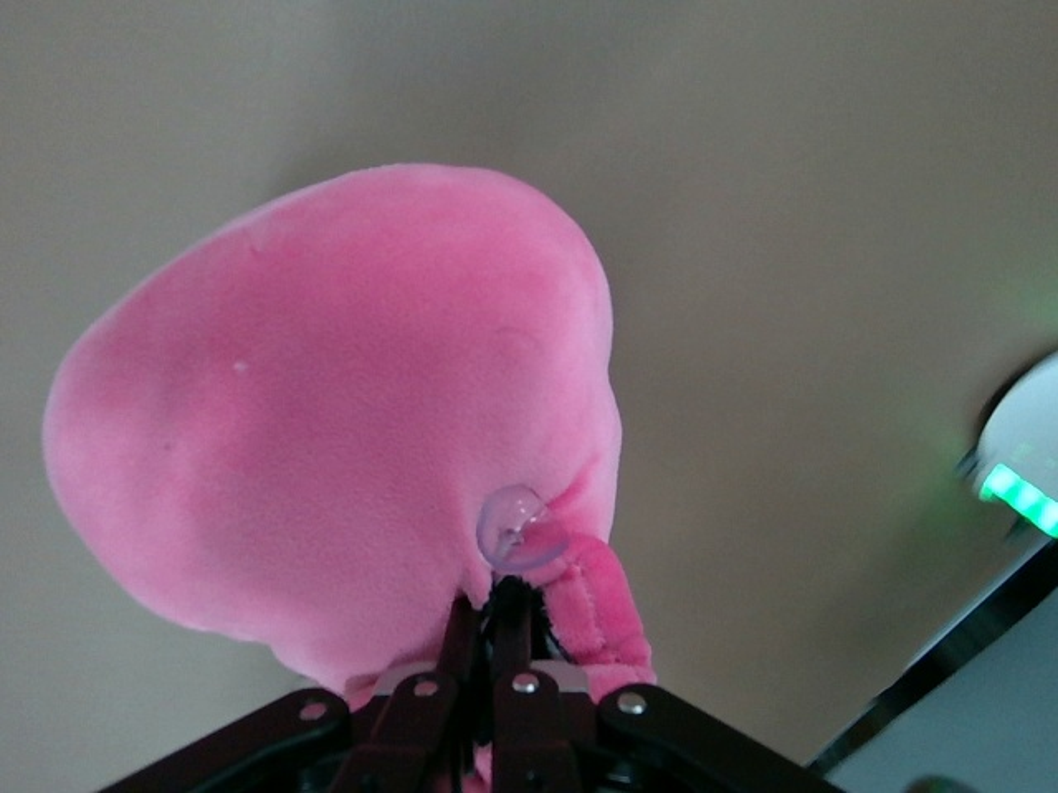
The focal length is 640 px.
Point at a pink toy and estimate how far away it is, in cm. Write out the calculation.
Pixel: (285, 430)
Edges: (53, 483), (616, 418)
Apparent size = sqrt((616 - 53)^2 + (483 - 418)^2) = 567 px
Real size: about 13.3 cm
Distance = focal length * real size / apparent size = 640 * 13.3 / 567 = 15.0 cm
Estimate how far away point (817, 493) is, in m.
0.61
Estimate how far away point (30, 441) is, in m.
0.44
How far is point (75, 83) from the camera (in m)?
0.34
